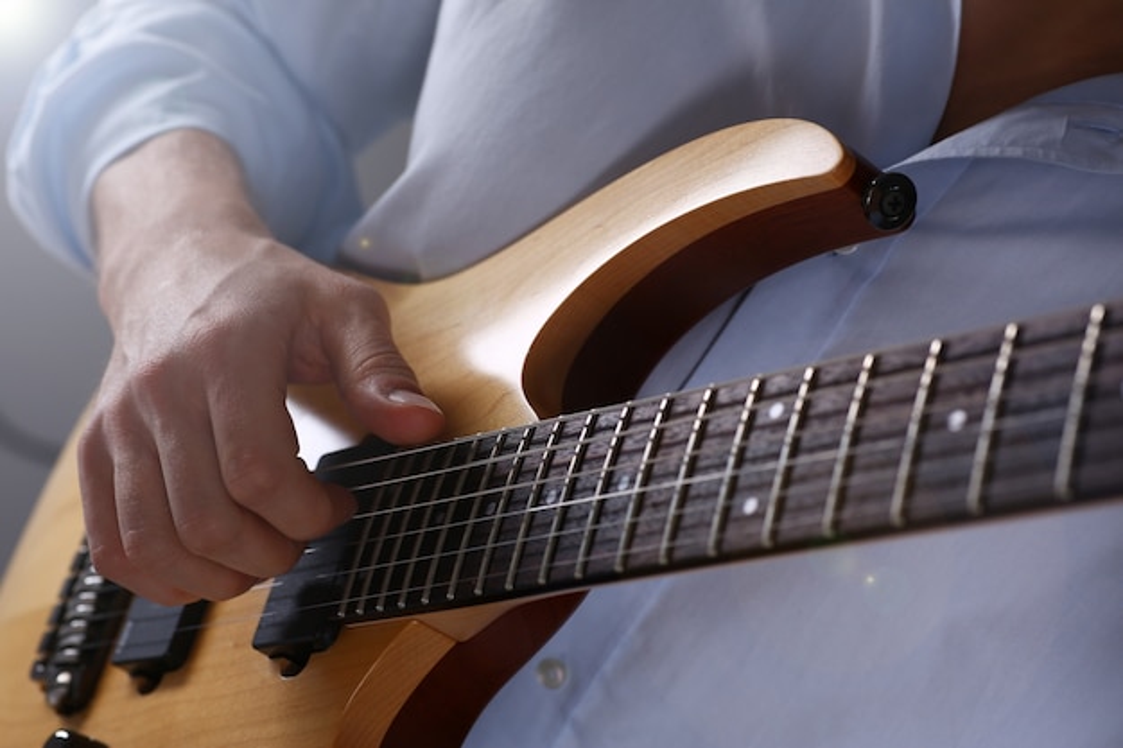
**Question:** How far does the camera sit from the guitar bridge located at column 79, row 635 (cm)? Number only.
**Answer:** 86.0

